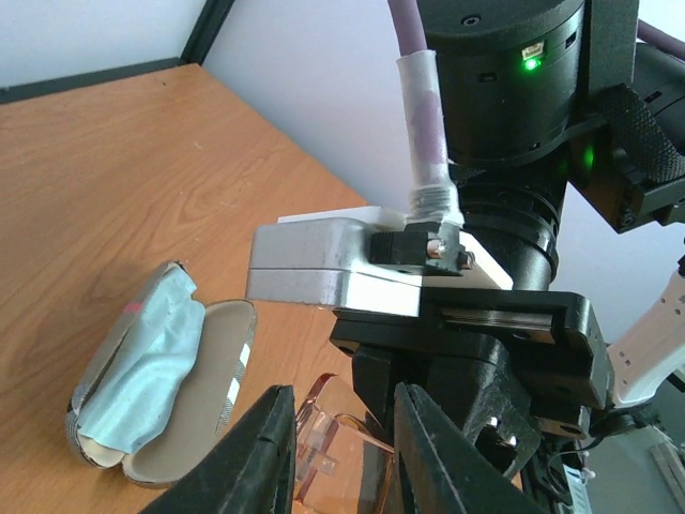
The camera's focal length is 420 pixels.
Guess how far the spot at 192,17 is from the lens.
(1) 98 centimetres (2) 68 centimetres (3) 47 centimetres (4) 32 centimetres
2
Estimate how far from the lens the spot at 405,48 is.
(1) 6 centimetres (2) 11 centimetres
2
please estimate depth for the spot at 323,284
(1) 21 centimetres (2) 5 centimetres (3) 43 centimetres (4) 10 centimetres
4
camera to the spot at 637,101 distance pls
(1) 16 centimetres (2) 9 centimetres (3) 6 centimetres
1
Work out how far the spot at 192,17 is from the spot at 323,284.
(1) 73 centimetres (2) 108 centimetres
1
